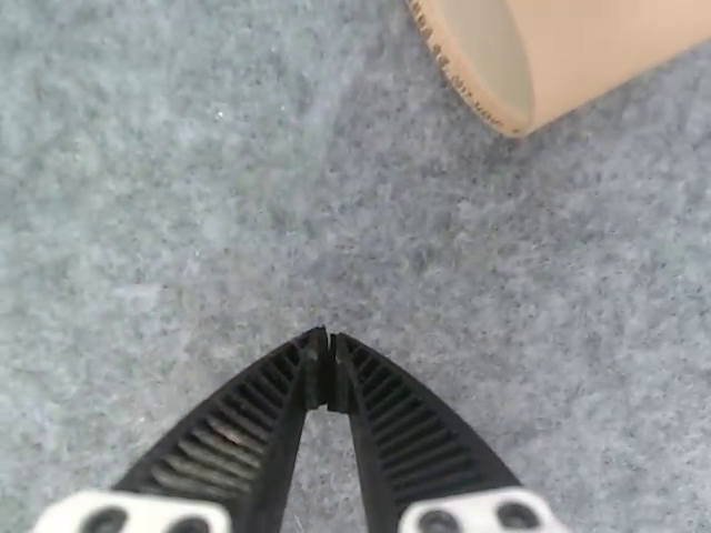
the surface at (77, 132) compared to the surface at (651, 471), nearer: surface at (77, 132)
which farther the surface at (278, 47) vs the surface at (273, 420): surface at (278, 47)
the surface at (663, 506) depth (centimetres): 16
